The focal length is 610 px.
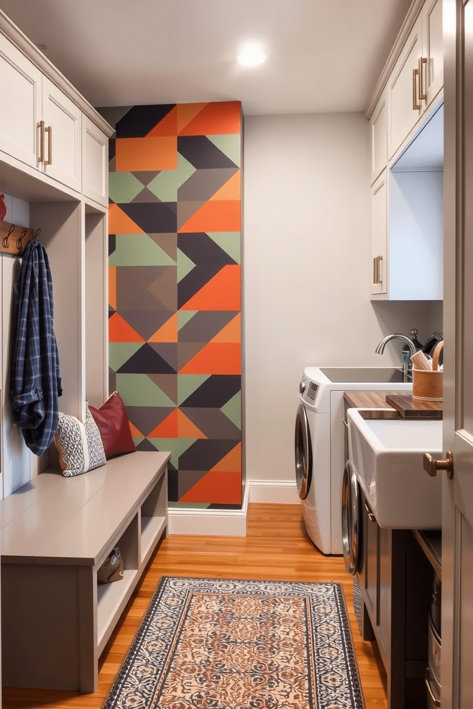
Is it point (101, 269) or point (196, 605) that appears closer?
point (196, 605)

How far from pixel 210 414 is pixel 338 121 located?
202cm

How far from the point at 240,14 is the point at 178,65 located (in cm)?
58

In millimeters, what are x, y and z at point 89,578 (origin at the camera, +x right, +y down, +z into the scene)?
(-498, 755, 2057)

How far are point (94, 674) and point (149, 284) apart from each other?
6.90ft

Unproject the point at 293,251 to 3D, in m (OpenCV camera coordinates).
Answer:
(0.37, -0.67, 3.92)

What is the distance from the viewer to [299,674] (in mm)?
2162

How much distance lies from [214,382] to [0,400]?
87.0 inches

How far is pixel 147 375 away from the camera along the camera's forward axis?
3.57 meters

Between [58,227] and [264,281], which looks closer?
[58,227]

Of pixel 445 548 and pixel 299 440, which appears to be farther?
pixel 299 440

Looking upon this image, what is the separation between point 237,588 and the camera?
9.32 feet

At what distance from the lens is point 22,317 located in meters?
2.72

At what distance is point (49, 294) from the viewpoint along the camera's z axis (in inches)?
112

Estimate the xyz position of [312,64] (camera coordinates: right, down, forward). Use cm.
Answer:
(38, -147, 303)

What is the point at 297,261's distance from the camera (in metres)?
3.92

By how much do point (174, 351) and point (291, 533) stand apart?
4.12 ft

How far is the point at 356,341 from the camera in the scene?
12.8 feet

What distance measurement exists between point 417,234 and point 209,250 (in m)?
1.15

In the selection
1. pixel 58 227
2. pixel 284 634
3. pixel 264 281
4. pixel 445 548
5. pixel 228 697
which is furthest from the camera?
pixel 264 281

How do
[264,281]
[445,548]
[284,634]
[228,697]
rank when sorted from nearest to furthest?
1. [445,548]
2. [228,697]
3. [284,634]
4. [264,281]

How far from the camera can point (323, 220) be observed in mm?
3891

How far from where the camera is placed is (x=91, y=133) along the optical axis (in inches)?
126
